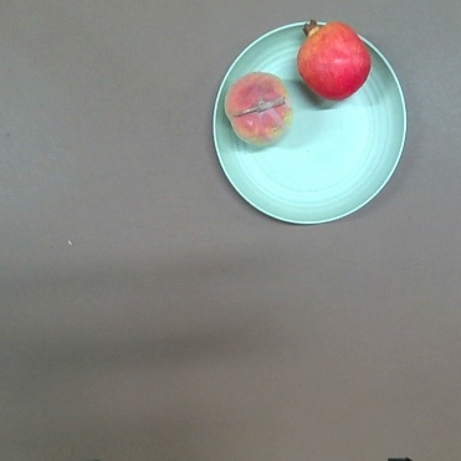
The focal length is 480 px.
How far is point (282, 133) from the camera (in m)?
0.535
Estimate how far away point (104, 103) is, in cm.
58.3
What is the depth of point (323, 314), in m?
0.638
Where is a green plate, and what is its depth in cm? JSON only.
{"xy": [339, 153], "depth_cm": 58.5}
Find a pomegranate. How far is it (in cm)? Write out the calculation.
Position in the image: (333, 60)
Endpoints: (325, 98), (343, 22)
Apparent size = √((343 − 325)² + (98 − 22)²) = 78 px
Physical size ≈ 7.9 cm
Depth = focal length × physical size ÷ apparent size = 480 × 7.9 ÷ 78 = 48.6 cm
